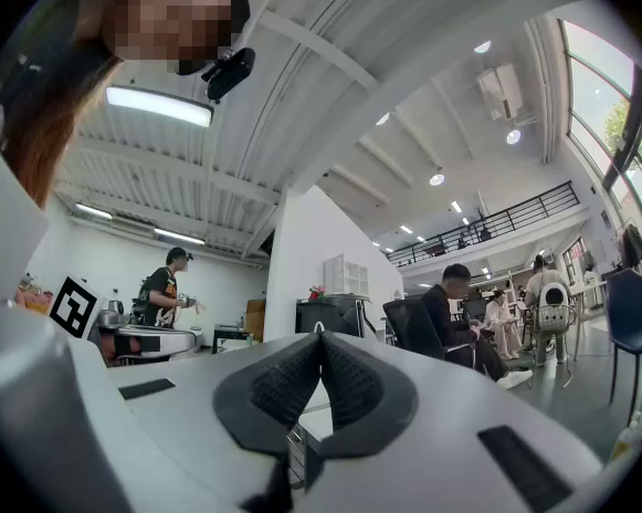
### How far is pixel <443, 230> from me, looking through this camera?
Looks like 5.891 meters.

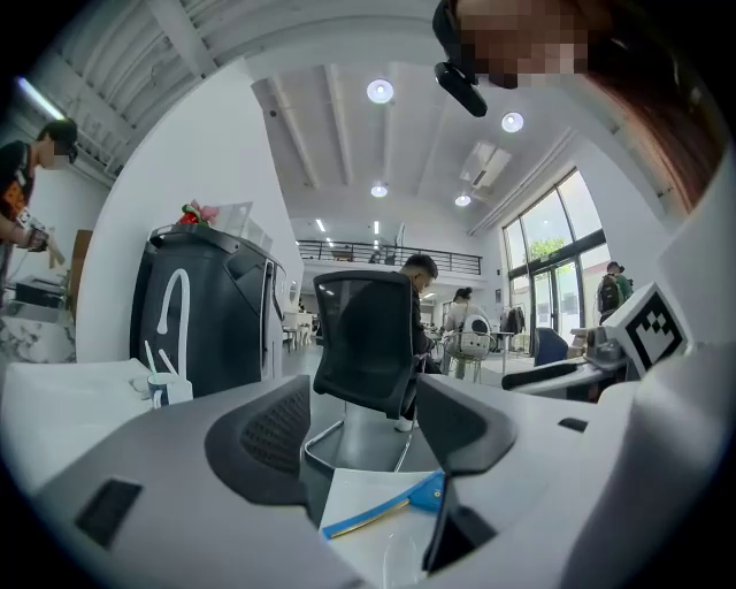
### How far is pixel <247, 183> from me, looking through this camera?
Looks like 1.962 meters.

